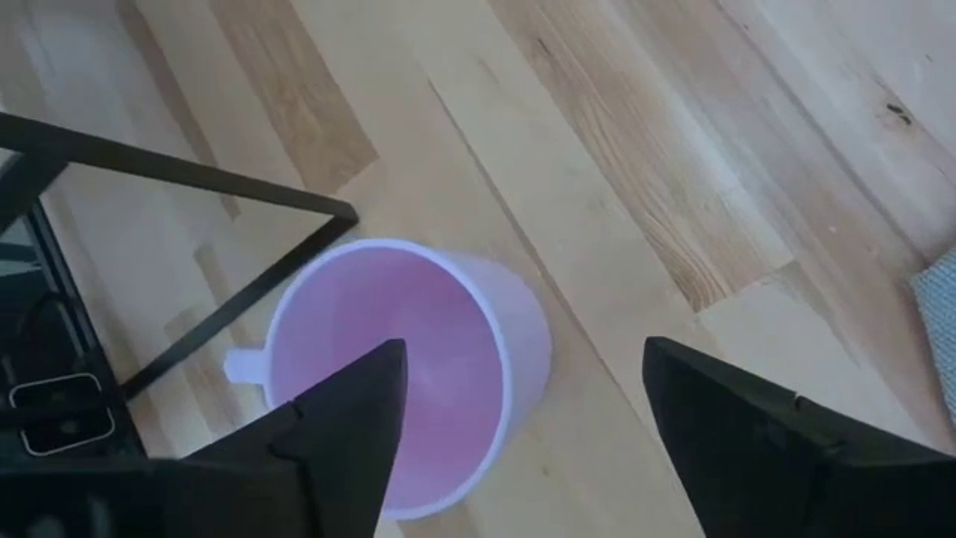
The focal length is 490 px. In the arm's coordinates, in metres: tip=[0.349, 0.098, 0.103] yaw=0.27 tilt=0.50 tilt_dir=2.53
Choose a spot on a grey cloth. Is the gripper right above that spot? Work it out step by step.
Grey cloth: pixel (934, 283)
Going straight down, the gripper lands at: (588, 318)
Error right in the image ≈ 0.123 m
Error up in the image ≈ 0.017 m
Image right, in the arm's axes = (cos(yaw), sin(yaw)) = (cos(0.27), sin(0.27)) = (0.964, 0.267)
Image up, in the arm's axes = (-sin(yaw), cos(yaw)) = (-0.267, 0.964)
Move = error right · image right + error up · image up = 0.123 · (0.964, 0.267) + 0.017 · (-0.267, 0.964) = (0.114, 0.049) m
Goal = tip + move = (0.349, 0.098) + (0.114, 0.049) = (0.463, 0.147) m
Distance to move = √(0.114² + 0.049²) = 0.124 m
Lined up (within 0.02 m)? 0.124 ≥ 0.02, so no
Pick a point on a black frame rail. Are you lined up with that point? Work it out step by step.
Black frame rail: pixel (51, 147)
Going straight down, the gripper lands at: (588, 318)
Error right in the image ≈ -0.114 m
Error up in the image ≈ 0.048 m
Image right, in the arm's axes = (cos(yaw), sin(yaw)) = (cos(0.27), sin(0.27)) = (0.964, 0.267)
Image up, in the arm's axes = (-sin(yaw), cos(yaw)) = (-0.267, 0.964)
Move = error right · image right + error up · image up = -0.114 · (0.964, 0.267) + 0.048 · (-0.267, 0.964) = (-0.123, 0.016) m
Goal = tip + move = (0.349, 0.098) + (-0.123, 0.016) = (0.226, 0.114) m
Distance to move = √((-0.123)² + 0.016²) = 0.124 m
Lined up (within 0.02 m)? 0.124 ≥ 0.02, so no
